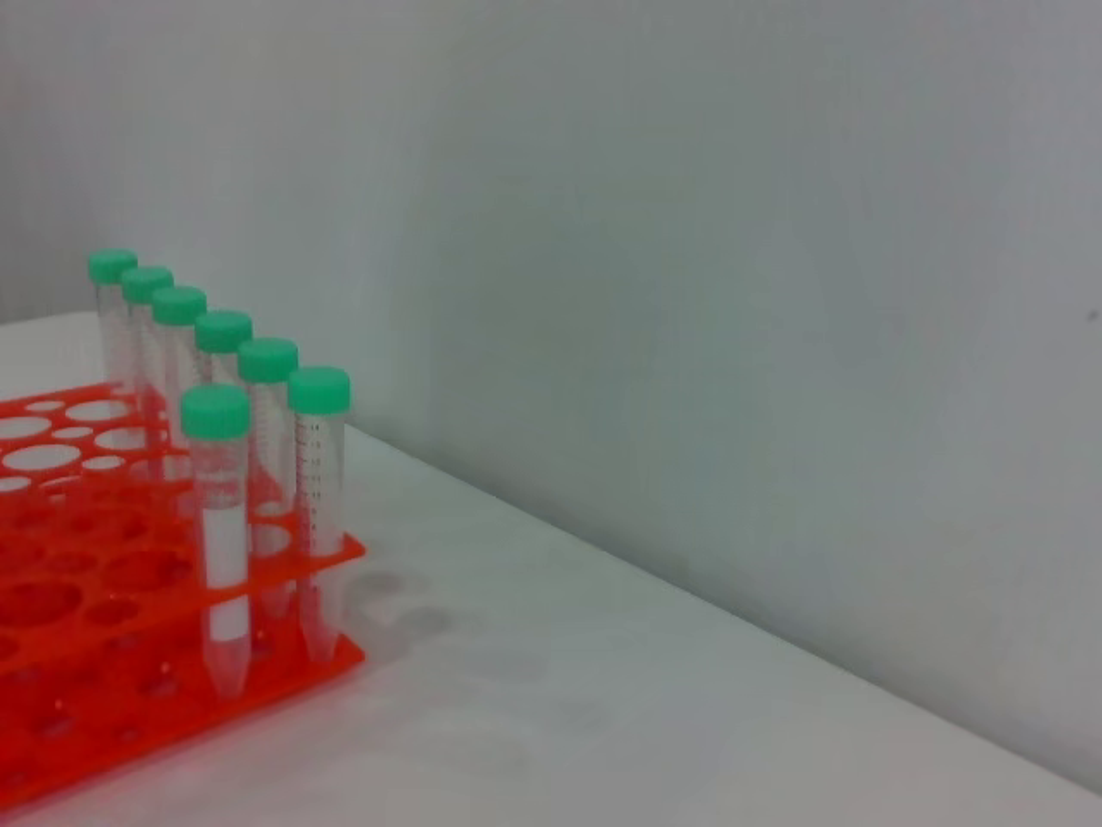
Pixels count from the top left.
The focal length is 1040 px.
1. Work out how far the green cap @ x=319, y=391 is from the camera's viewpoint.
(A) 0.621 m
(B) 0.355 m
B
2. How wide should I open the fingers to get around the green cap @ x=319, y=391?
0.021 m
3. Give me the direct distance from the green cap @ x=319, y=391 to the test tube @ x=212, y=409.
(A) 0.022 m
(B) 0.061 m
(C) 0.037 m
C
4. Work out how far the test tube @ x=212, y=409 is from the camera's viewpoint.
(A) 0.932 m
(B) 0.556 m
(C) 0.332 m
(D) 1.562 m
C
